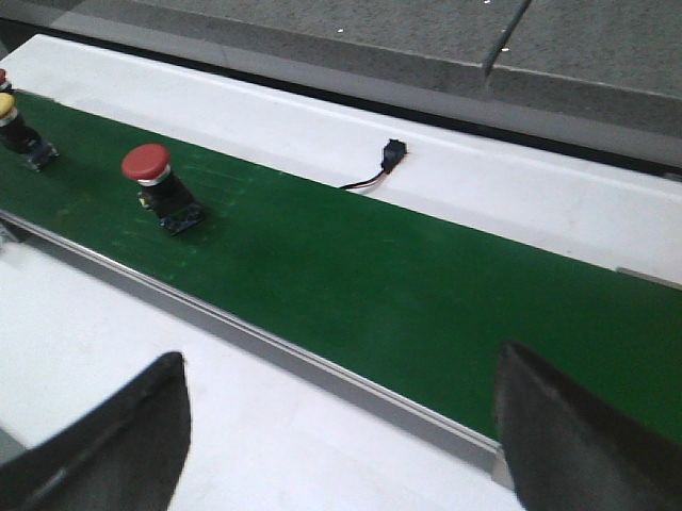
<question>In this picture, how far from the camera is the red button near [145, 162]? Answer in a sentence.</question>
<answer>The distance from the camera to the red button near [145, 162] is 41.5cm.</answer>
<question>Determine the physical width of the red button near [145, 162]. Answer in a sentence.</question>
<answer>To fit around the red button near [145, 162], the fingers should spread 3.7cm.</answer>
